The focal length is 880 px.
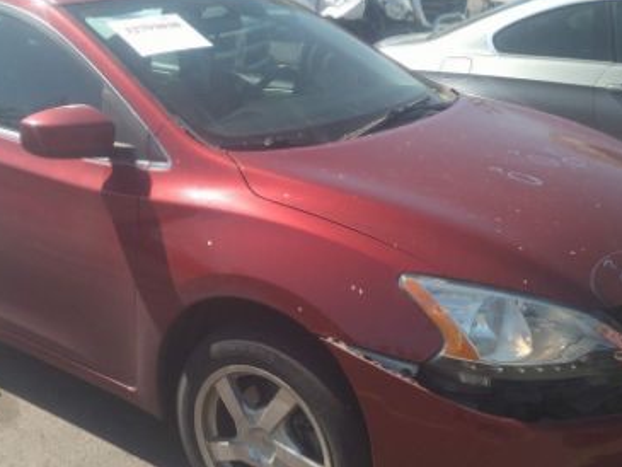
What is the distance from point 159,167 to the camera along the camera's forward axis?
2.68m

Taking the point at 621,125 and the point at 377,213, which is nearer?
the point at 377,213

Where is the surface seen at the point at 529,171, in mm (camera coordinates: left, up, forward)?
(-665, 192, 2781)

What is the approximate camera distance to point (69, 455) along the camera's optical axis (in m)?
3.09

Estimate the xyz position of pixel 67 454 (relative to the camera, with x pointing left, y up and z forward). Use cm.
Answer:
(88, -79, 310)

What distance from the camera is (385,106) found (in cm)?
329

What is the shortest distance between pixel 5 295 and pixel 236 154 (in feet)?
3.64

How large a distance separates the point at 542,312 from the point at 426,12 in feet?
28.4

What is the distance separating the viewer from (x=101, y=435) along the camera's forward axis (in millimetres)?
3231

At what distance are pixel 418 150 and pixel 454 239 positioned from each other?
58 centimetres

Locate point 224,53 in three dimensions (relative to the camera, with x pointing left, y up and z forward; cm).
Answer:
(32, 66, 319)

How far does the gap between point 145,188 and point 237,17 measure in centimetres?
110

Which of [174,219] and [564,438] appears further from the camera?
[174,219]

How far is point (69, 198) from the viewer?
9.26 ft

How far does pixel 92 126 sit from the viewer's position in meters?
2.59

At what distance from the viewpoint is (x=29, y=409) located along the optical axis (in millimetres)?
3376

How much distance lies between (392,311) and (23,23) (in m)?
1.81

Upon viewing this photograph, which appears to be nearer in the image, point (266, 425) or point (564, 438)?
point (564, 438)

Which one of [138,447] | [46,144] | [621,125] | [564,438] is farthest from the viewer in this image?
[621,125]

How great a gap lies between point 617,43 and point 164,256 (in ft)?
12.1

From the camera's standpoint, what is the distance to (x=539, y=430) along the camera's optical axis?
7.08ft

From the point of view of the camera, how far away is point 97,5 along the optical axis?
3.15 meters

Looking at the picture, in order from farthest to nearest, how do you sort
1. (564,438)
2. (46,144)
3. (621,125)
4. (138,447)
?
(621,125), (138,447), (46,144), (564,438)
